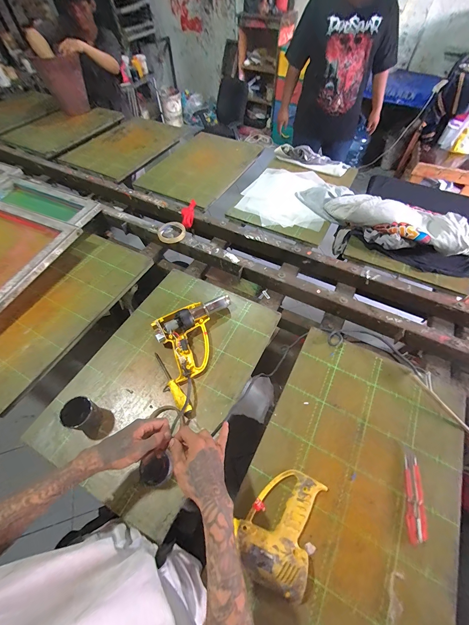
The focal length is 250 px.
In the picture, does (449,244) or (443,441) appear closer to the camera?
(443,441)

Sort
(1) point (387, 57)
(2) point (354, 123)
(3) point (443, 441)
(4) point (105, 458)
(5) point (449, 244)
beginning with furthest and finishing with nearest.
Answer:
(2) point (354, 123) > (1) point (387, 57) > (5) point (449, 244) > (3) point (443, 441) > (4) point (105, 458)

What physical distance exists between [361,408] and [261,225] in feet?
2.413

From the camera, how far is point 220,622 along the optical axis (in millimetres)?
308

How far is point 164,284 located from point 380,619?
0.865 m

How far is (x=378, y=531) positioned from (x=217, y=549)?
13.37 inches

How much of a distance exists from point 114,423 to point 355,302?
71.0 cm

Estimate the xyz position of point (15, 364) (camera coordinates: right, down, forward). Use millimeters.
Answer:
(-587, 141, 683)

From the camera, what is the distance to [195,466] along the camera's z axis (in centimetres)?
41.9

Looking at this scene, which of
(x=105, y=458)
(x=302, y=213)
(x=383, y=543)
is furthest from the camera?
(x=302, y=213)

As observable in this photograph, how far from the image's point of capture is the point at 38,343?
713 millimetres

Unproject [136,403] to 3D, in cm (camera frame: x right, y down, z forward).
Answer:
(-24.1, 22.4, 62.8)

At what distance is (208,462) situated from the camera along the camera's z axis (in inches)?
16.89

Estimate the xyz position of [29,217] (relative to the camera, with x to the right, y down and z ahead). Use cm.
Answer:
(-69.9, -32.4, 86.8)

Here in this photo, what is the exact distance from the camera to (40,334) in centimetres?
73.1

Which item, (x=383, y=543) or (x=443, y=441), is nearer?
(x=383, y=543)

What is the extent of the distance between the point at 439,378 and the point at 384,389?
15.5cm

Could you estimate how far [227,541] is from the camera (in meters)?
0.360

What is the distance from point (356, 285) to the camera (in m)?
0.840

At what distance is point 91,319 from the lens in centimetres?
76.1

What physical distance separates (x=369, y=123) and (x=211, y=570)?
258.9 cm

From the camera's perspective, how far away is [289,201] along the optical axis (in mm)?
1067

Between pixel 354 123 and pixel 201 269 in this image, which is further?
pixel 354 123
